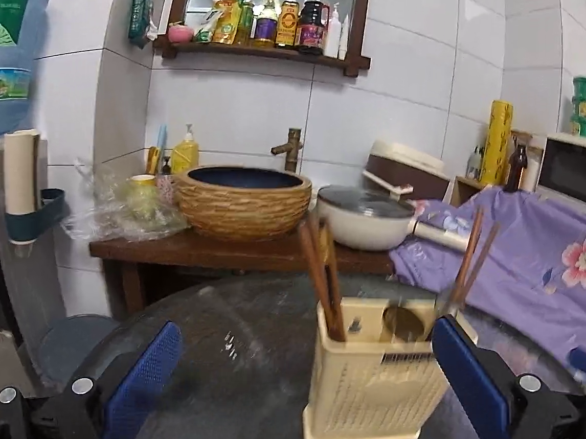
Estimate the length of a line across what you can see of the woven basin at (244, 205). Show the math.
Actual size ~ 36.5 cm
Opposite edges: (174, 200), (308, 207)
Apparent size = sqrt((308 - 174)**2 + (207 - 200)**2) = 134 px
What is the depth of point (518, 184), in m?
0.962
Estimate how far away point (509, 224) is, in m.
0.906
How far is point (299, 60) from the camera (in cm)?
99.4
